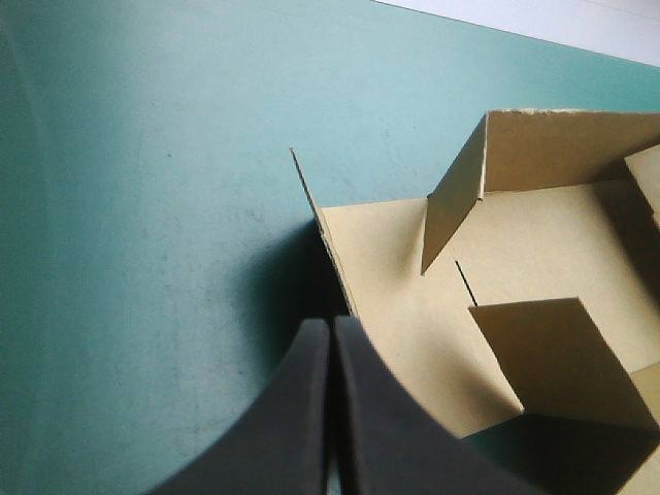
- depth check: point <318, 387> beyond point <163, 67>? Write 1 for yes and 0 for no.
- 0
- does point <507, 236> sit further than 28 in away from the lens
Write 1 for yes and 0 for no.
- 0
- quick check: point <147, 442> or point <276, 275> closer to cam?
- Point <147, 442>.
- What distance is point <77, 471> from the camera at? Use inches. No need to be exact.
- ~10 in.
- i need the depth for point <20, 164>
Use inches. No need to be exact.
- ~13 in.
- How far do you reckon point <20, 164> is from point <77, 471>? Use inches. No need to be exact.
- ~8 in.
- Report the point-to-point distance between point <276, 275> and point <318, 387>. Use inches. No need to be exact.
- ~11 in.
